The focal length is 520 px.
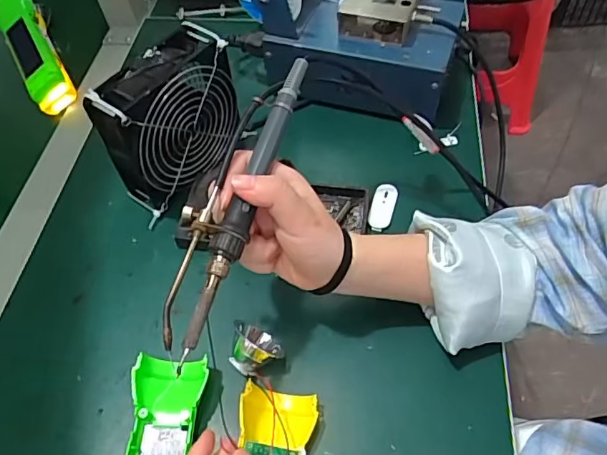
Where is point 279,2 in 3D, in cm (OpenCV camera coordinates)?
(-2.2, -20.5, 47.0)

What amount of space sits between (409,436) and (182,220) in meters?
0.248

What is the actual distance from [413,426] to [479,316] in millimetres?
90

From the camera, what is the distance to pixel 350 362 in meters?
0.385

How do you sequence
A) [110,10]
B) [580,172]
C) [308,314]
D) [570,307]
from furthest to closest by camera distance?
1. [580,172]
2. [110,10]
3. [308,314]
4. [570,307]

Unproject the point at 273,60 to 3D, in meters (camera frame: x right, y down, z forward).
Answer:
(-0.029, -0.165, 0.509)

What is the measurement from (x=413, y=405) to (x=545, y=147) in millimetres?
1332

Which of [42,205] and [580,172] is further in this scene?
[580,172]

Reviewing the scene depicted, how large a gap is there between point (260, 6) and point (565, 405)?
979 mm

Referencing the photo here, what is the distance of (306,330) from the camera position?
1.311ft

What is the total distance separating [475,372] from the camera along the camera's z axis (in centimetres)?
37.4

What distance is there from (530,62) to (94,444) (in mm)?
1427

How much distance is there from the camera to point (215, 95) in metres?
0.446

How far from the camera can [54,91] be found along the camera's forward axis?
559 millimetres

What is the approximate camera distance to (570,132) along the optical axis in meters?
1.526

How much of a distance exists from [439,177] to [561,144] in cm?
120.9

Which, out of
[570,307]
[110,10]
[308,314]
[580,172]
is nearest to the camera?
[570,307]

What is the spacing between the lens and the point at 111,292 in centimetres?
42.9

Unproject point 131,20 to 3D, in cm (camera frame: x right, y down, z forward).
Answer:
(-21.4, -25.7, 64.1)

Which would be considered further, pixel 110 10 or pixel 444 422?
pixel 110 10

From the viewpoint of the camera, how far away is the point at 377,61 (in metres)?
0.479

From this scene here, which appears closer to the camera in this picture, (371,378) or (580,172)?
(371,378)

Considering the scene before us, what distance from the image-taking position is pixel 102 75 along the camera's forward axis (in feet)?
2.036
